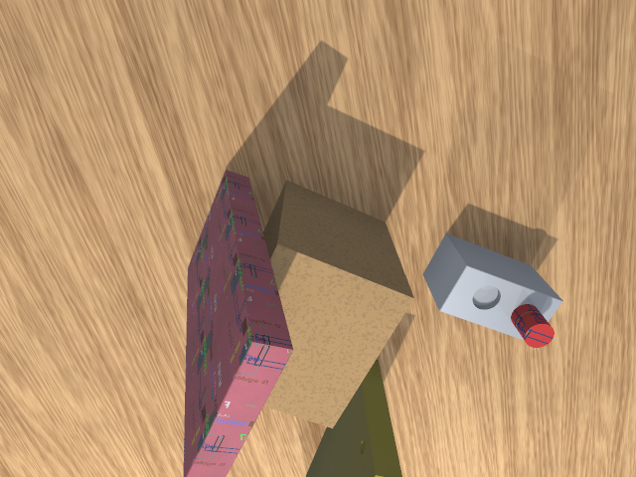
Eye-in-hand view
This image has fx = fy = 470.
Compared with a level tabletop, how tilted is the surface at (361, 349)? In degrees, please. 0 deg
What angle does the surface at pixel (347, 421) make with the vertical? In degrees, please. 0 deg
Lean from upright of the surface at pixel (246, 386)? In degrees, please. 77 deg
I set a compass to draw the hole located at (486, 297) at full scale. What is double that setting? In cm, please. 2.4 cm
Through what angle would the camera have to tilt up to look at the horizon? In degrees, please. 65 deg
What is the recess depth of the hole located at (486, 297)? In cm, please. 0.6 cm
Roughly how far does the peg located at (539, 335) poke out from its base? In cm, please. 2.9 cm
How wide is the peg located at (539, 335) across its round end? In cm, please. 2.4 cm
